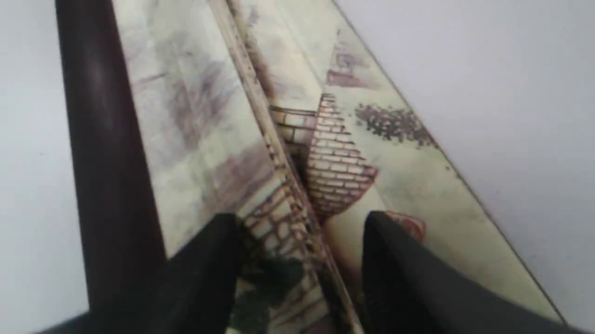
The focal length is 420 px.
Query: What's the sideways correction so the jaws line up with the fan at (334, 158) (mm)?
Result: right 12 millimetres
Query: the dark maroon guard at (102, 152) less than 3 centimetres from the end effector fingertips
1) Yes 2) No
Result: 2) No
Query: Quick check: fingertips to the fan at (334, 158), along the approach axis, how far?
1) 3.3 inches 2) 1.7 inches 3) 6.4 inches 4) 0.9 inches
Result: 4) 0.9 inches
